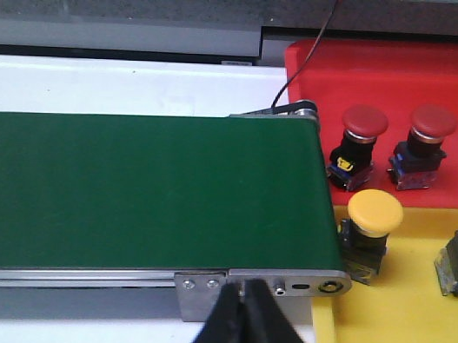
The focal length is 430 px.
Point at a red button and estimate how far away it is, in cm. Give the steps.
Position in the image: (365, 121)
Endpoints: (343, 113), (386, 128)
Size in pixels = sqrt((386 - 343)**2 + (128 - 113)**2) = 46 px
Actual size ~ 3.7 cm
Depth = focal length * actual size / size in pixels = 430 * 3.7 / 46 = 34.6 cm
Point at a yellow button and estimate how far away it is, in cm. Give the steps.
Position in the image: (375, 210)
Endpoints: (360, 191), (391, 230)
Size in pixels = sqrt((391 - 360)**2 + (230 - 191)**2) = 50 px
Actual size ~ 3.6 cm
Depth = focal length * actual size / size in pixels = 430 * 3.6 / 50 = 31.0 cm
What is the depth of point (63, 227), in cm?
28.8
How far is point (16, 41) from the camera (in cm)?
53.1
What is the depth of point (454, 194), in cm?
41.0
